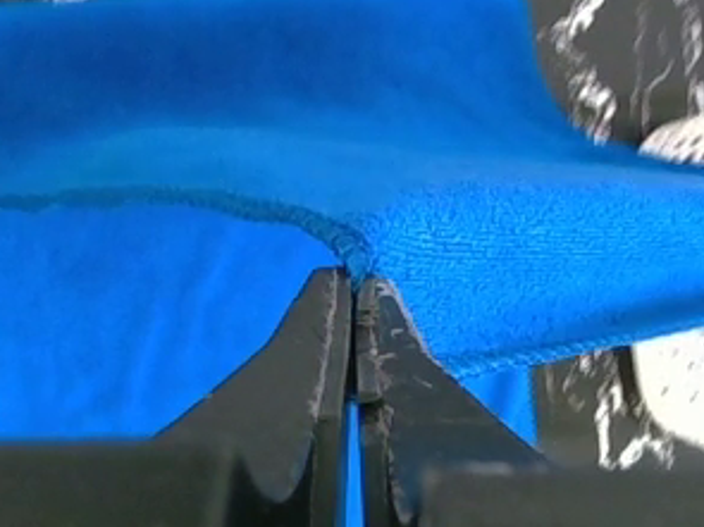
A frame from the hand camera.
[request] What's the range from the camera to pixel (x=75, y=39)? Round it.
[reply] ~36 centimetres
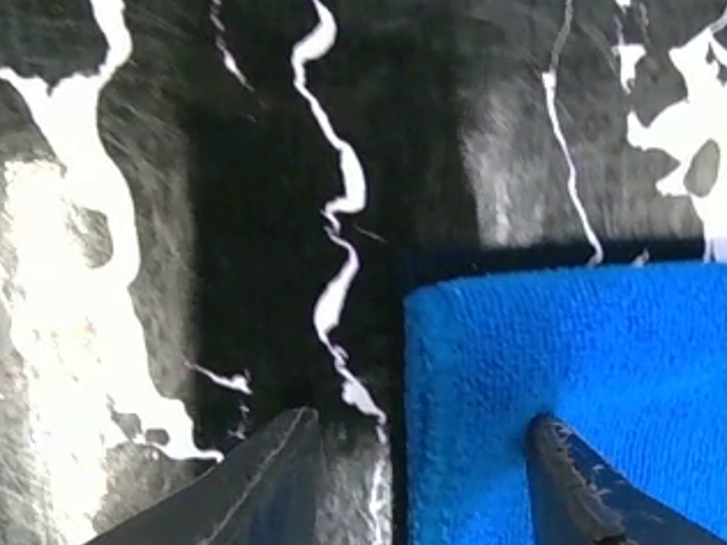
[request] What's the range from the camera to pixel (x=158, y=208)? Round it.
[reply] ~14 centimetres
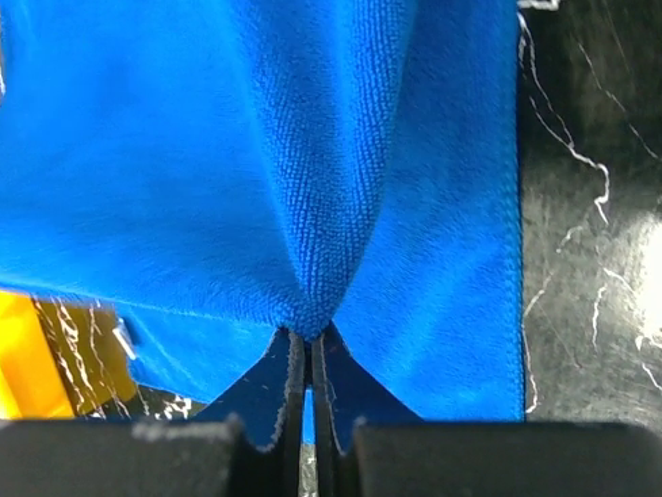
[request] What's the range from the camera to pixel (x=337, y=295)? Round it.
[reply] ~14 centimetres
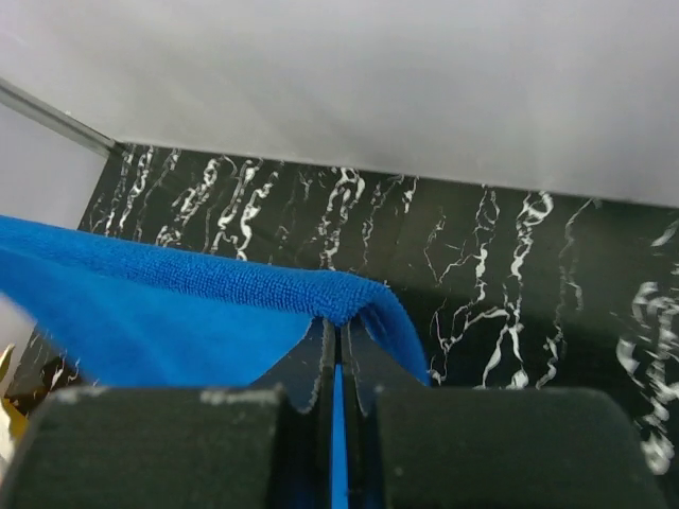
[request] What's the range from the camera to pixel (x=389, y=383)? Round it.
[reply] ~8 centimetres
